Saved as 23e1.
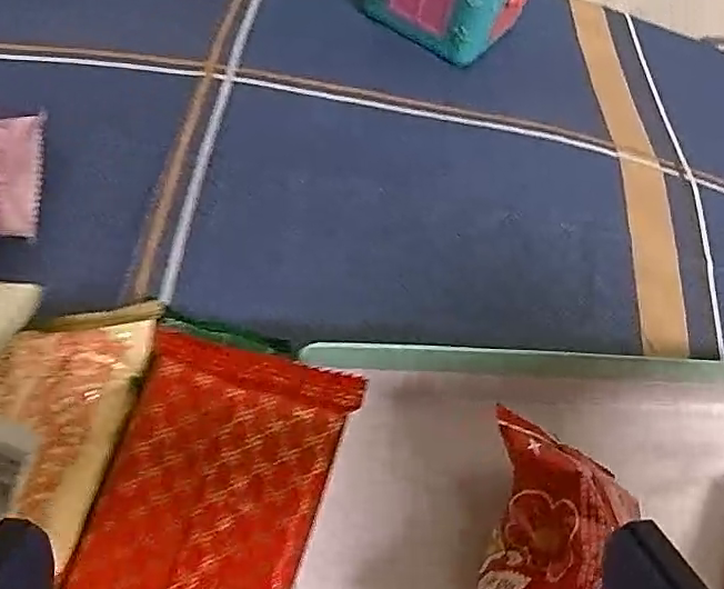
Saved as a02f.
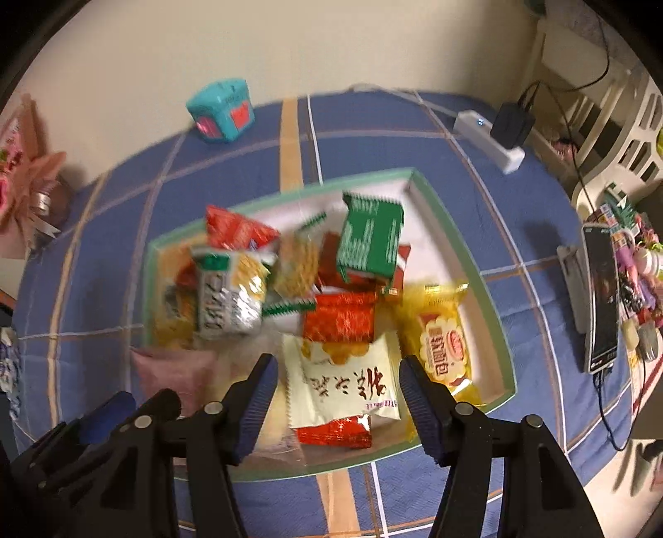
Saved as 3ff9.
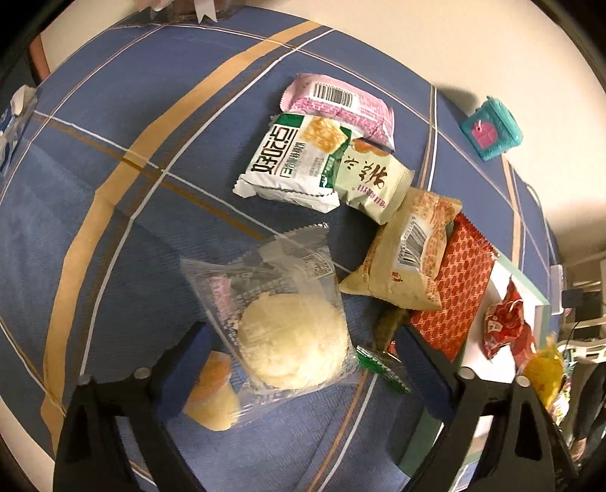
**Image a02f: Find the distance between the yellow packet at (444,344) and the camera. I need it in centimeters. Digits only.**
14.9

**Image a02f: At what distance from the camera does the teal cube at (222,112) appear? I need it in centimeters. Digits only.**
26.5

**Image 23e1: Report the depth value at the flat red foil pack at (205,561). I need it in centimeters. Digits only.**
15.9

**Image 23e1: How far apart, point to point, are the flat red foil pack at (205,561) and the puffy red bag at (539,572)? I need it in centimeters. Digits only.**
9.3

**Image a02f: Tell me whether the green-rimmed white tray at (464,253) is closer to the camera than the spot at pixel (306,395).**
no

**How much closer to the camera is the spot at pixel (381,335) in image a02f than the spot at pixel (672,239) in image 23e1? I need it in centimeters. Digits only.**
12.5

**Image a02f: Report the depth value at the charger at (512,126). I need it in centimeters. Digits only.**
22.0

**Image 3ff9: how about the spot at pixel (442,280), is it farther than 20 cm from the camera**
no

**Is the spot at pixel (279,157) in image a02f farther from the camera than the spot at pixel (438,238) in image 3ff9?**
yes

